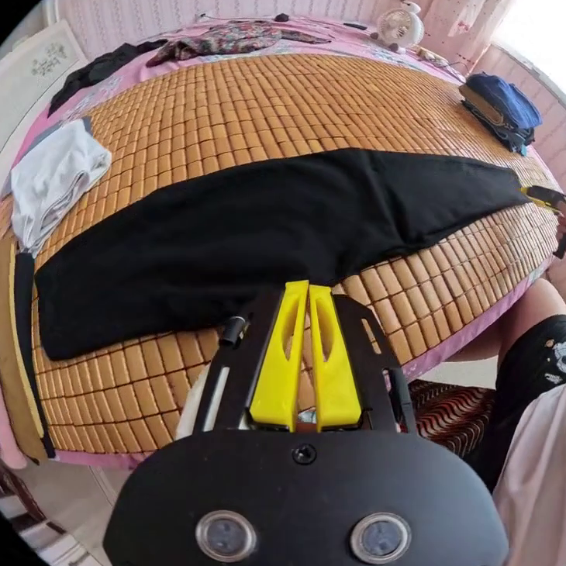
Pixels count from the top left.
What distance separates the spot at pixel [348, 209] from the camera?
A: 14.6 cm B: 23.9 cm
B

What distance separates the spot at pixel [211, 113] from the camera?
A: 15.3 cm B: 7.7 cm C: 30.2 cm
C

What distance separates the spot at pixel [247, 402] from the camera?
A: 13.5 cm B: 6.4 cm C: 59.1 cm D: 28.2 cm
B

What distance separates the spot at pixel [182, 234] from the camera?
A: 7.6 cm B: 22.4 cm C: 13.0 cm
B

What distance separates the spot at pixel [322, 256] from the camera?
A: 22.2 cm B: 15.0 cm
A

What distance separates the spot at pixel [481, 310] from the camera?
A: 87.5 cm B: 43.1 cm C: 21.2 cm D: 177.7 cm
C

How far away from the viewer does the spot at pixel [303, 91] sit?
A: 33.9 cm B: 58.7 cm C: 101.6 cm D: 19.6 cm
A

